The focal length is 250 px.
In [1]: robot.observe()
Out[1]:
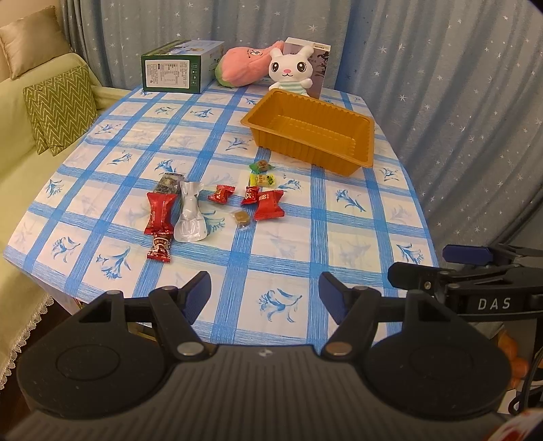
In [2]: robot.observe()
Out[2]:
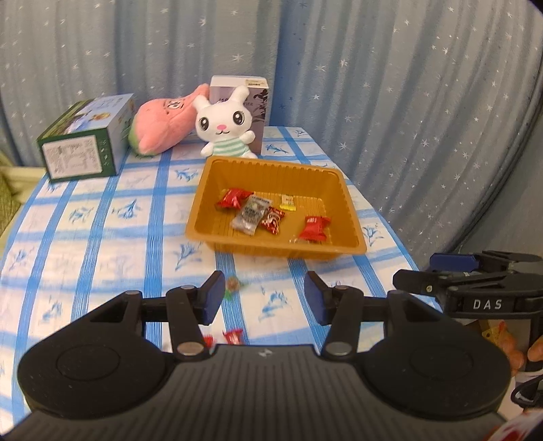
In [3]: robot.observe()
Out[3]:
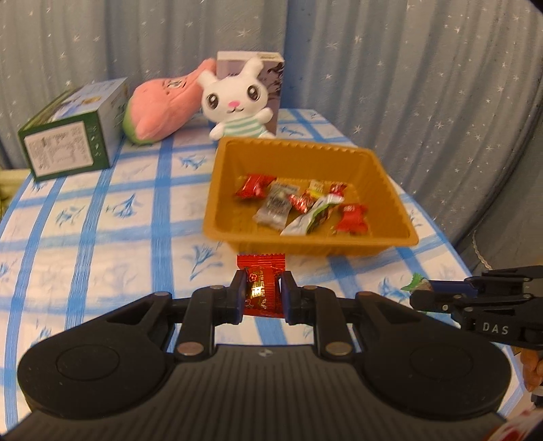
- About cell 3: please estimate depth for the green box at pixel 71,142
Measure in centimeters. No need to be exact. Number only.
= 36
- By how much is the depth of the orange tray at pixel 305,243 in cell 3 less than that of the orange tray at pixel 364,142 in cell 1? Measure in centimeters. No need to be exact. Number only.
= 25
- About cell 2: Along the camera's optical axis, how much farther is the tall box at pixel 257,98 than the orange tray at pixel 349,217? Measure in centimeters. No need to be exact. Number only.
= 12
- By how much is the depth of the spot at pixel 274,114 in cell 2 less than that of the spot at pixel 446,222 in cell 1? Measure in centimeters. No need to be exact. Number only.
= 29
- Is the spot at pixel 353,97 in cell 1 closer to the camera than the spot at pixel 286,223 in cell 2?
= No
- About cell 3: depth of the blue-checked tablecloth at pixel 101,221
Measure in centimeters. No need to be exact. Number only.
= 34
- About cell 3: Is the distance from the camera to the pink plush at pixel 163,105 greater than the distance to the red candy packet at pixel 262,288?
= Yes
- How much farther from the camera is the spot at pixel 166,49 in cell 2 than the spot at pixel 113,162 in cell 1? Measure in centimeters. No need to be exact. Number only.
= 17
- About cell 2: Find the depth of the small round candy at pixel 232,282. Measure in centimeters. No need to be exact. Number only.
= 36
